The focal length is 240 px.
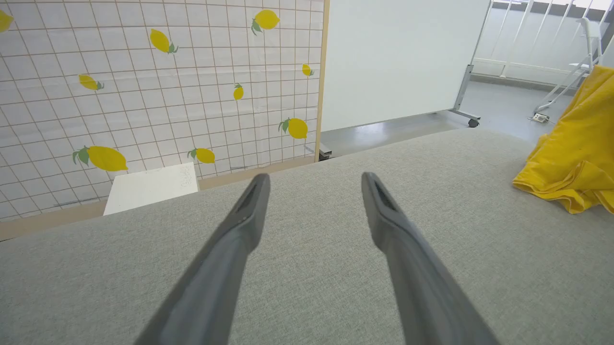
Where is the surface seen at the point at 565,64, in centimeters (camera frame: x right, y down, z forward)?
(308.1, -119.0, 258.8)

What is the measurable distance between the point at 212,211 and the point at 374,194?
0.237m

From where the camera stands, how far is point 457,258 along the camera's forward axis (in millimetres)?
223

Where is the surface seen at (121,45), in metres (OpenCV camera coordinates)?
(-0.439, -0.283, 0.538)

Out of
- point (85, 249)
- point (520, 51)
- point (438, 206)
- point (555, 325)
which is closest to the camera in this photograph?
point (555, 325)

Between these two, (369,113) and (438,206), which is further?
(369,113)

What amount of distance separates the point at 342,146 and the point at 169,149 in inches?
31.18

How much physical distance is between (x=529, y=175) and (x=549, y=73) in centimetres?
371.4

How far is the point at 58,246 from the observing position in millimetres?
227

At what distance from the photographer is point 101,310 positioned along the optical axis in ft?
0.570

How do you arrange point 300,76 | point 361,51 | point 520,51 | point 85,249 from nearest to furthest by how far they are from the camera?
1. point 85,249
2. point 300,76
3. point 361,51
4. point 520,51

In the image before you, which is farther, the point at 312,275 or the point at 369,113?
the point at 369,113

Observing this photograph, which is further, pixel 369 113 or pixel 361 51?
pixel 369 113

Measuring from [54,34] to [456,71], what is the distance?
176.9cm

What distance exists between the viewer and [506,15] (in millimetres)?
2637

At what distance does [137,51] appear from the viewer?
1.827 feet

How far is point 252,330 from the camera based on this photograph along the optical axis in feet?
0.546

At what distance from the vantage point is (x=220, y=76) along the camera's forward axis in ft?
2.212

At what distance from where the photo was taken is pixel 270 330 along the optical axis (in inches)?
6.53

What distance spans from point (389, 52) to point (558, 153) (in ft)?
3.130

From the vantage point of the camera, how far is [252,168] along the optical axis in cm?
87.4

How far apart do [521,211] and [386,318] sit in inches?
9.61

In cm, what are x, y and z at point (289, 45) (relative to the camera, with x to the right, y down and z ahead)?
(-5.1, -36.6, 71.6)
